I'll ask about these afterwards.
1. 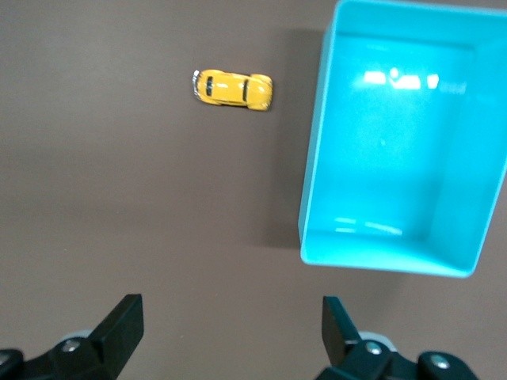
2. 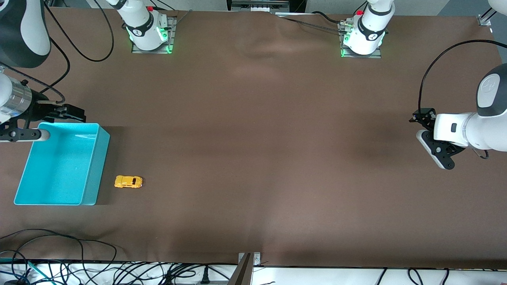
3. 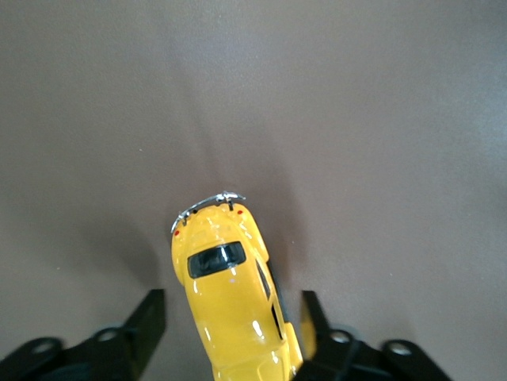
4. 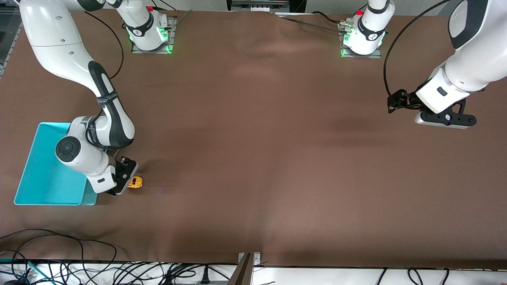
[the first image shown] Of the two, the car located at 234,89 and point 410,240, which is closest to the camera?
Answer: car located at 234,89
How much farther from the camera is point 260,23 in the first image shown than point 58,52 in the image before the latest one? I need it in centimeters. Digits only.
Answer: 27.8
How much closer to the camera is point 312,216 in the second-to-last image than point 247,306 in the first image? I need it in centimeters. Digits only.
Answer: 37.1
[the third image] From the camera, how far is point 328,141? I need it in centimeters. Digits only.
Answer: 16.6
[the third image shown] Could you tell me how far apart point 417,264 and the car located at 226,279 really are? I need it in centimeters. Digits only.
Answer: 11.6
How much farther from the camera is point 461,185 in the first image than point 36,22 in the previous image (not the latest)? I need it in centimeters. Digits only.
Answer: 27.3
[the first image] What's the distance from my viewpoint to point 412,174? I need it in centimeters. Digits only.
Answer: 47.8
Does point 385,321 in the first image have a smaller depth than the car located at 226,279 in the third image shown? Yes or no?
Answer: No.
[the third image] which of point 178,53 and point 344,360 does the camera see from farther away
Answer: point 178,53
